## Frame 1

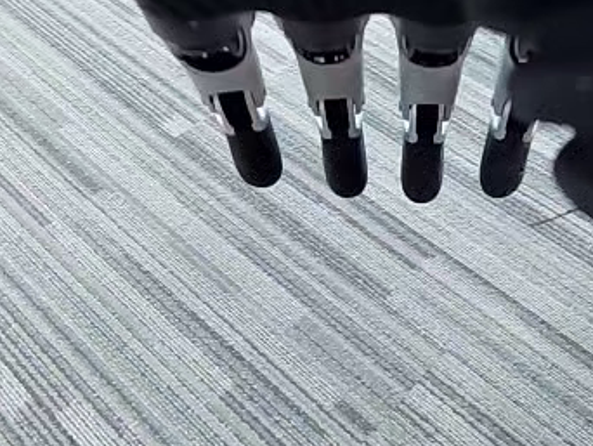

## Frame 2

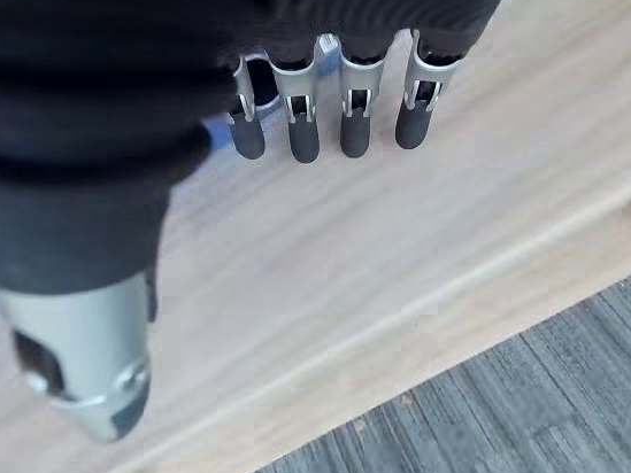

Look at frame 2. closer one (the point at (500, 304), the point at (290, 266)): the point at (290, 266)
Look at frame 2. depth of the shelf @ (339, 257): 0.159m
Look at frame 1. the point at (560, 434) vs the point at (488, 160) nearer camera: the point at (488, 160)
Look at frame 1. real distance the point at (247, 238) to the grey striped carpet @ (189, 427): 0.230m
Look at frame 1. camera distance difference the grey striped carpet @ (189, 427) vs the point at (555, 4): 0.481m
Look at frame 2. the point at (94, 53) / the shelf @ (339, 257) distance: 0.124m
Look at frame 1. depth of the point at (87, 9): 0.993m
